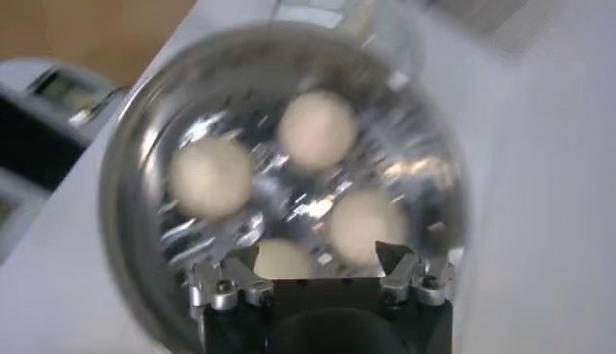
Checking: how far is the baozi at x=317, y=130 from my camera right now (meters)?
I'd estimate 0.311 m.

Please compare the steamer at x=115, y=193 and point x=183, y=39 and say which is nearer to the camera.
The steamer at x=115, y=193, it seems.

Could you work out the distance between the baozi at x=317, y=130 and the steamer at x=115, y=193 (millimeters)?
My estimate is 179 mm.

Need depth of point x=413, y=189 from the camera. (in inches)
About 12.8 in.

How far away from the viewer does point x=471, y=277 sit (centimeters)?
It's roughly 51.6 cm from the lens.

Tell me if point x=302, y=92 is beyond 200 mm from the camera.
yes

